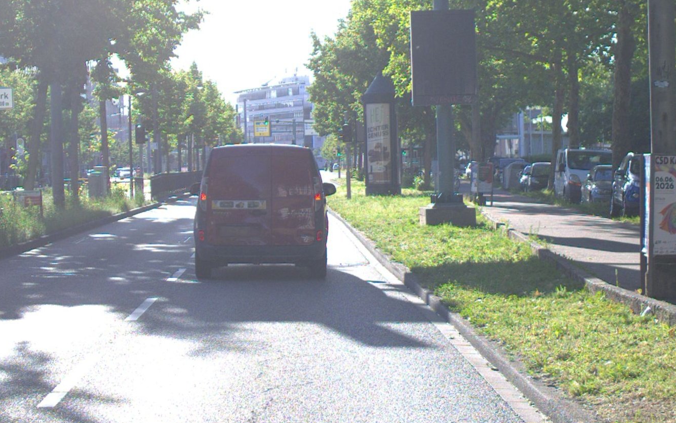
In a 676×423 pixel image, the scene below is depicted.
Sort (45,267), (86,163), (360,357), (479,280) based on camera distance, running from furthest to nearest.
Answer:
(86,163)
(45,267)
(479,280)
(360,357)

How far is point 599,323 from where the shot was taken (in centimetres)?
1477

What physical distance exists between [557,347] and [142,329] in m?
4.72

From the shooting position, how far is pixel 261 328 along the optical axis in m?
16.3

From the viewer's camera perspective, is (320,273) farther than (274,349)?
Yes

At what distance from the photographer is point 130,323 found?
1677 centimetres

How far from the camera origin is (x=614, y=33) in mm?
57268

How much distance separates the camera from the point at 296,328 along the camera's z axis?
1626 cm

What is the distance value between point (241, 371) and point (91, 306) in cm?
644

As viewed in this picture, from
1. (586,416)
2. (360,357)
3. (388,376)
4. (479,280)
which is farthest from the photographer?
(479,280)

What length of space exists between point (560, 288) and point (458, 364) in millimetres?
5658

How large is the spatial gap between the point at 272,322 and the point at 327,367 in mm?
3694

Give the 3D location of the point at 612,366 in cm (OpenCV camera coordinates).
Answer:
(186, 104, 1189)

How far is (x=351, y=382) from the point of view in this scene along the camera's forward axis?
40.2 feet

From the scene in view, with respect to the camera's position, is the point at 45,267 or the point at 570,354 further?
the point at 45,267

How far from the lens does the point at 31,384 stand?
40.2 ft

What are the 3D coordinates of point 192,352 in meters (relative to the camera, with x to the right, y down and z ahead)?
(-1.18, 1.14, 14.19)

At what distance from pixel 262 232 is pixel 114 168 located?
3401 centimetres

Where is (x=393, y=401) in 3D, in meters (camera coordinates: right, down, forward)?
(0.36, 1.21, 11.24)

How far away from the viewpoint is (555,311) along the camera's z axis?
16.1m

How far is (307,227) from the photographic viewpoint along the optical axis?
22.0 metres

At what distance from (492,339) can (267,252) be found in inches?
313

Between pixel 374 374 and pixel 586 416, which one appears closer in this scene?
pixel 586 416
